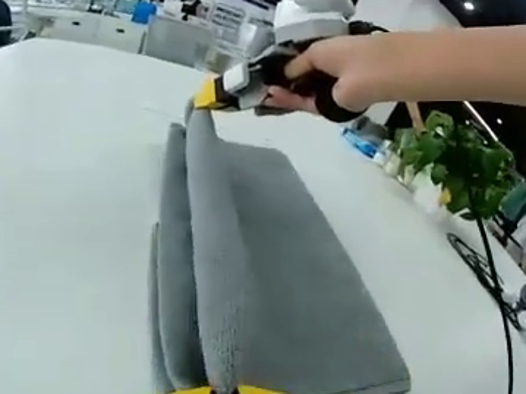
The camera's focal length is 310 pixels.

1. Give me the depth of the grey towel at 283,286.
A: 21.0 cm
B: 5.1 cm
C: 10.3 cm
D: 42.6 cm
A: 21.0 cm
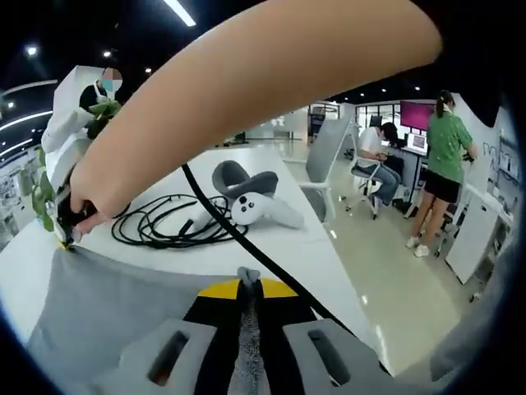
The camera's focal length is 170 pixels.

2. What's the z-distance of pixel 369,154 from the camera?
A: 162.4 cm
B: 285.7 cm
A: 162.4 cm
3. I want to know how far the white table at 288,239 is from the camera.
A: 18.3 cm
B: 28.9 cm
B: 28.9 cm
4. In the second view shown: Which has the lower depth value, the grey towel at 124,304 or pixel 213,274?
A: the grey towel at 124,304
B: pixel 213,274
A: the grey towel at 124,304
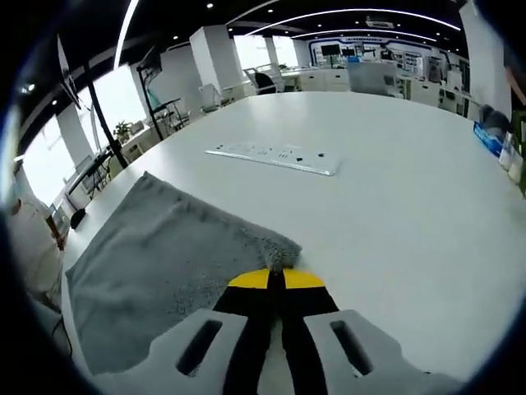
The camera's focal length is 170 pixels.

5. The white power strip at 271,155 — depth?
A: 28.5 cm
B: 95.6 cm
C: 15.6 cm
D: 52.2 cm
A: 28.5 cm
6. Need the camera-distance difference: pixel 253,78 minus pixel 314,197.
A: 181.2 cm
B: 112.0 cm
A: 181.2 cm
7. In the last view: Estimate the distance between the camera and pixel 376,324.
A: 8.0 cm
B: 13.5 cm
A: 8.0 cm
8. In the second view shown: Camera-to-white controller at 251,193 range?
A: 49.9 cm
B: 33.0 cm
B: 33.0 cm
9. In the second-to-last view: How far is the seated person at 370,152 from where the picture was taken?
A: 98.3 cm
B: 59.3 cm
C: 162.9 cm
C: 162.9 cm
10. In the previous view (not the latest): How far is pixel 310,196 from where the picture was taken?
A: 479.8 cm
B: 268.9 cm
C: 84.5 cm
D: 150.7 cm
C: 84.5 cm
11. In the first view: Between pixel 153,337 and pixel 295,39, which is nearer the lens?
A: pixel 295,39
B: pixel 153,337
B: pixel 153,337
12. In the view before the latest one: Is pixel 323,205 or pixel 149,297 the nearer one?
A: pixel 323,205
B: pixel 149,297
B: pixel 149,297
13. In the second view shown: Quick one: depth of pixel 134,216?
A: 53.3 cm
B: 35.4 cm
B: 35.4 cm
